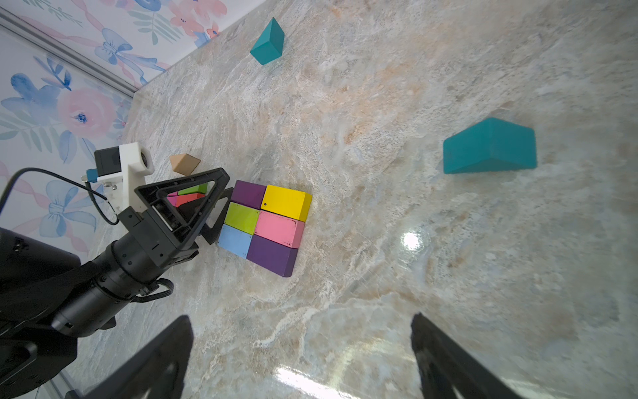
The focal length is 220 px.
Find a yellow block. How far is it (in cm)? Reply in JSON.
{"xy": [286, 202], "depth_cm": 26.1}
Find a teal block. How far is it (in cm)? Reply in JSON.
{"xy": [495, 146], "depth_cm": 15.8}
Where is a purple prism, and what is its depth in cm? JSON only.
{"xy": [269, 254], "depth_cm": 25.7}
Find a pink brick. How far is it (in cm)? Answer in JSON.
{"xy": [277, 227], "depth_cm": 25.9}
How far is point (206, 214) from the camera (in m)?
0.223
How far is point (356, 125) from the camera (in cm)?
25.3
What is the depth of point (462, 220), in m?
0.180
